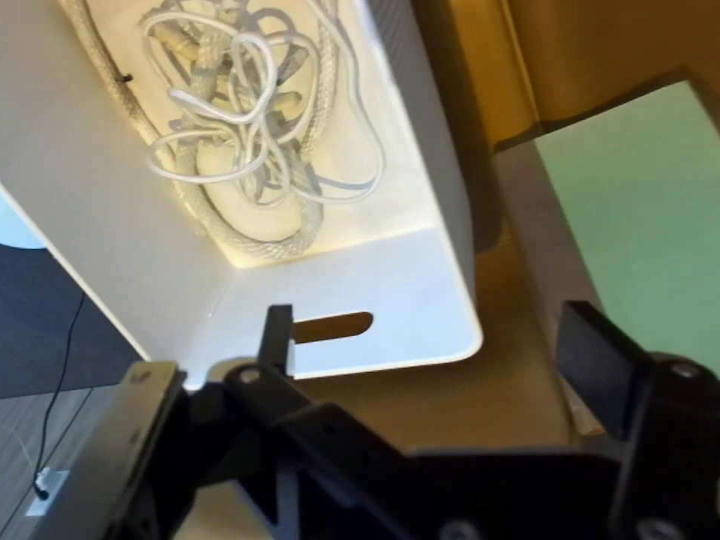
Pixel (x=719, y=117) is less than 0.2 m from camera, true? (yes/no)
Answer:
No.
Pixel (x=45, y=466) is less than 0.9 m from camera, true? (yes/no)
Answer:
No.
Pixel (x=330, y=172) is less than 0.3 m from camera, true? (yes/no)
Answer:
No.
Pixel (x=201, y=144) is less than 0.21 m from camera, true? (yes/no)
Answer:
No.
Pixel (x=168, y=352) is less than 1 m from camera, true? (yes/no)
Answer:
Yes.
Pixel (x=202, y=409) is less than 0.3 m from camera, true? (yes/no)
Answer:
Yes.
